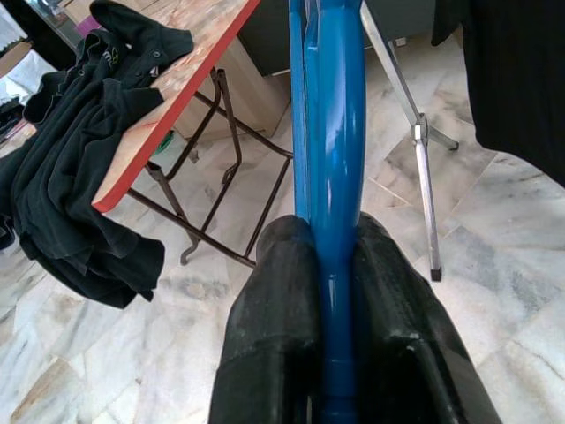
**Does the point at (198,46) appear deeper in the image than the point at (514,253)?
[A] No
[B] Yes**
A

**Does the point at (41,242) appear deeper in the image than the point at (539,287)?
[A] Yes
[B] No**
B

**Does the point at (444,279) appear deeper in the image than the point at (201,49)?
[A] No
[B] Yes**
B

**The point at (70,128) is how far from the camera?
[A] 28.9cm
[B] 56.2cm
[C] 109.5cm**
B

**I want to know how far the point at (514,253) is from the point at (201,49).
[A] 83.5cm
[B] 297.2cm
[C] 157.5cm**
A

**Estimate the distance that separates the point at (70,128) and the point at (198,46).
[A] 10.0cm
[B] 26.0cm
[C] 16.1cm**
B

